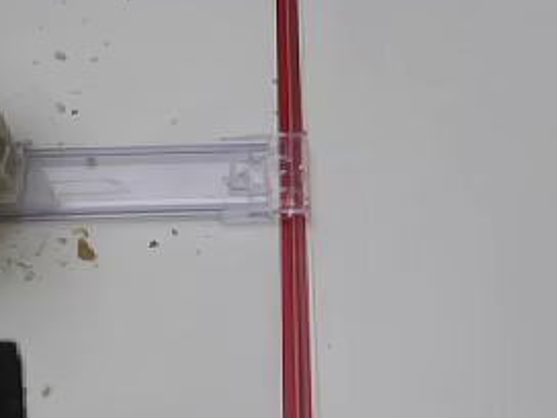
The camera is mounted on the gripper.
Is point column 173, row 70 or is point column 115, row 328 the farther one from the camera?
Point column 173, row 70.
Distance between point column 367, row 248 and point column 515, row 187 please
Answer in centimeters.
~6.8cm.
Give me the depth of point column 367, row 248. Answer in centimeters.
~39.1cm.
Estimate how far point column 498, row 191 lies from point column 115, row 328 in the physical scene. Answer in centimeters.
~16.0cm.
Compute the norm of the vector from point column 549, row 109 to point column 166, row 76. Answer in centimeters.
~16.8cm.
